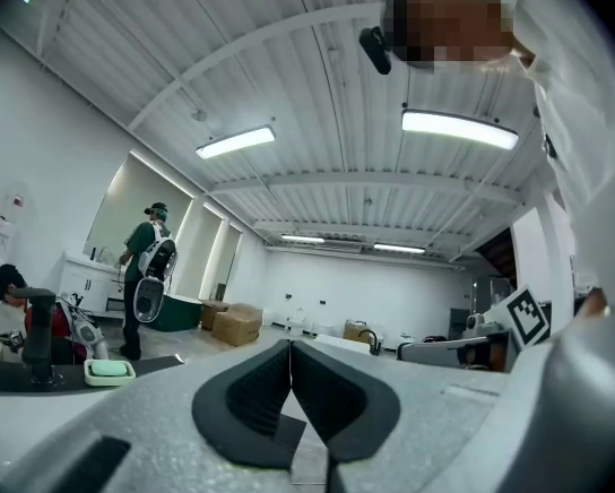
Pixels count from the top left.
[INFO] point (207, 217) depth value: 3.50 m.
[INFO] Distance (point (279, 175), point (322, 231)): 1.82 m.
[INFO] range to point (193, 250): 3.22 m.
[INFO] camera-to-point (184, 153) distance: 2.29 m.
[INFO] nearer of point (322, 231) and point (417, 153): Point (417, 153).
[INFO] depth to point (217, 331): 2.55 m.
